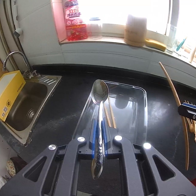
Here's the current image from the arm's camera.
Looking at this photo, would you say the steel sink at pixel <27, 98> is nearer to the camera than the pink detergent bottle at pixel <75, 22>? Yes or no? no
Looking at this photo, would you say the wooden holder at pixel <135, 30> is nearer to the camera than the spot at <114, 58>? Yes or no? yes
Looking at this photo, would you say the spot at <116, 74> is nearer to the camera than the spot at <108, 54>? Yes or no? no
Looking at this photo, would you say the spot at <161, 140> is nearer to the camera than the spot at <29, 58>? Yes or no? yes
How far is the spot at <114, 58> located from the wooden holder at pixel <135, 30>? 17.2 cm
